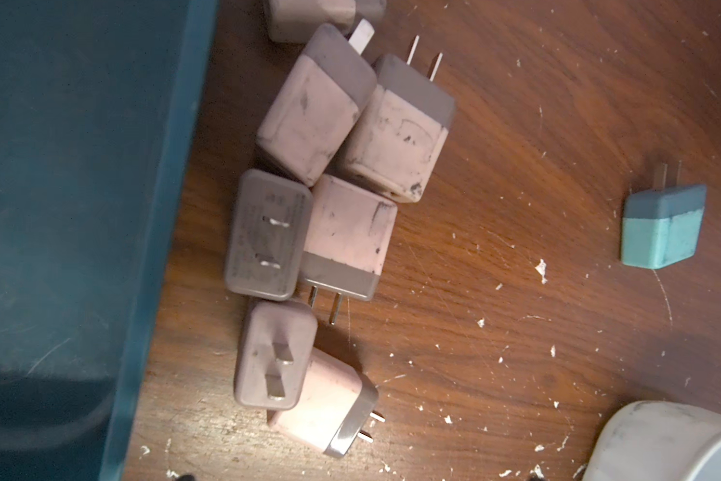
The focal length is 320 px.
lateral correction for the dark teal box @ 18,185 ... left
